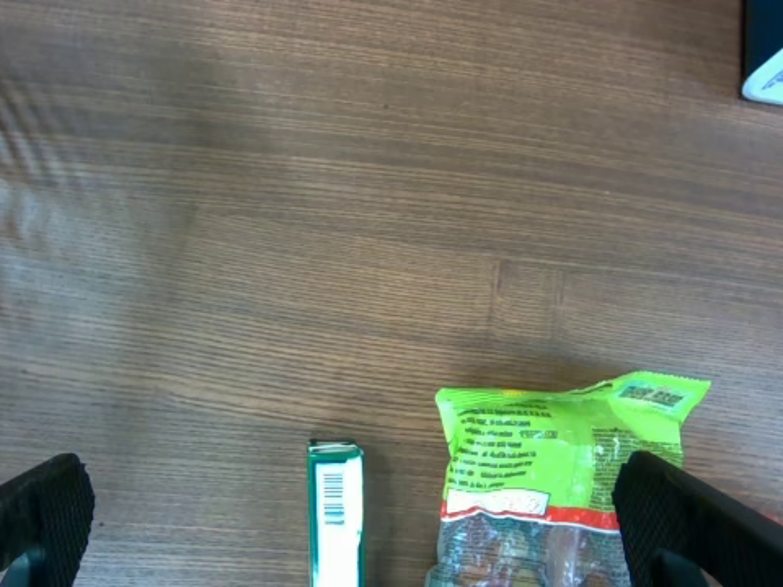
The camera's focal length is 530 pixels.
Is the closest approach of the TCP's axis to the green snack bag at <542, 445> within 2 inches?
No.
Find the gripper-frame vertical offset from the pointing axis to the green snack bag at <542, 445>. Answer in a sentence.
The up/down move of the end effector in its own frame that lines it up with the green snack bag at <542, 445> is 3.8 inches down.
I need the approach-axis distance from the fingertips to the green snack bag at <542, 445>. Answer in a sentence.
Ignoring sideways offset, the green snack bag at <542, 445> is ahead of the fingertips along the tool axis by 4.5 inches.
